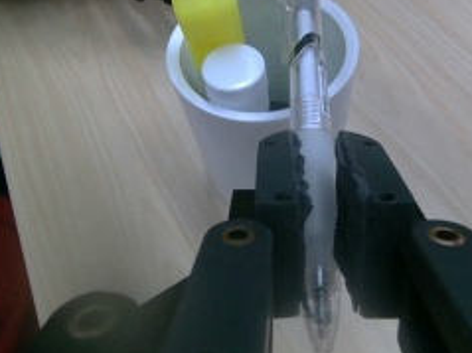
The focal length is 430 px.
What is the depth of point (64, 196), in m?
0.261
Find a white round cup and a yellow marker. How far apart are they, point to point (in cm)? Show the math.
White round cup: at (230, 142), depth ~ 18.5 cm
Yellow marker: at (210, 16), depth ~ 16.2 cm
Difference across the image ~ 4.8 cm
Depth difference = 18.5 - 16.2 = 2.3 cm
Distance = sqrt(difference across the image**2 + depth difference**2) = sqrt(4.8**2 + 2.3**2) = 5.3 cm
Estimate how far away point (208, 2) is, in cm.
15.9
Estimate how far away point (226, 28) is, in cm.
16.9
